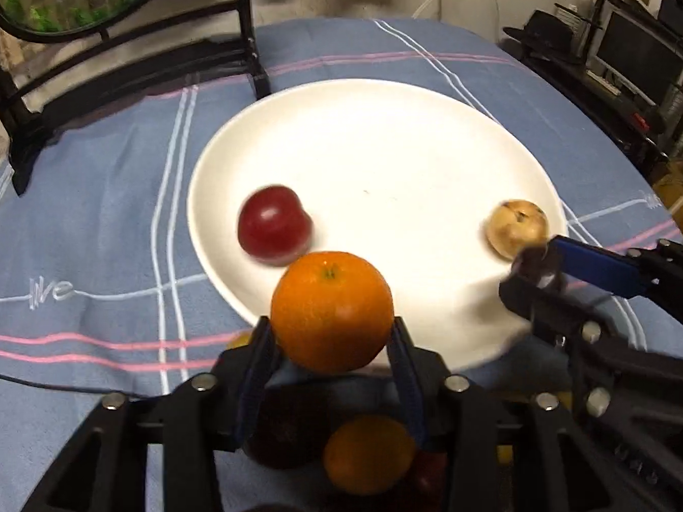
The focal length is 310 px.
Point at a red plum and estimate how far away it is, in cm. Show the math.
Location: (274, 225)
Edge pixels: (240, 246), (303, 209)
Size in the image = √((303 - 240)² + (246 - 209)²) = 73 px
Physical size ≈ 3.9 cm
Depth = focal length × physical size / size in the image = 310 × 3.9 / 73 = 16.6 cm
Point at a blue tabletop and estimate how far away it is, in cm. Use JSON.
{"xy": [76, 236], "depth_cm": 19.5}
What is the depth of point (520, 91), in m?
0.312
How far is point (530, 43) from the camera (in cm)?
75.5
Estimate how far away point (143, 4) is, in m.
0.221
